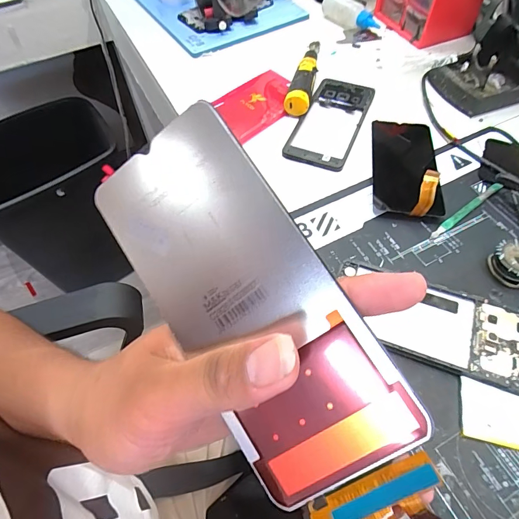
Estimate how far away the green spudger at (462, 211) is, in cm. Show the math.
Edge pixels: (430, 238), (501, 184)
Physical size across the line of sight ≈ 9.4 cm
Size in pixels = √((501 − 430)² + (238 − 184)²) = 89 px
Focal length ≈ 360 px
Distance from the camera = focal length × physical size ÷ size in pixels = 360 × 9.4 ÷ 89 = 38.0 cm
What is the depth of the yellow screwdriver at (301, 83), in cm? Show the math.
Edge pixels: (317, 41), (292, 116)
Physical size across the line of sight ≈ 11.0 cm
Size in pixels = √((317 − 292)² + (116 − 41)²) = 79 px
Distance from the camera = focal length × physical size ÷ size in pixels = 360 × 11.0 ÷ 79 = 50.1 cm
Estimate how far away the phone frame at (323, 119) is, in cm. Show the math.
Edge pixels: (346, 82), (309, 164)
Physical size across the line of sight ≈ 11.5 cm
Size in pixels = √((346 − 309)² + (164 − 82)²) = 90 px
Distance from the camera = focal length × physical size ÷ size in pixels = 360 × 11.5 ÷ 90 = 46.0 cm
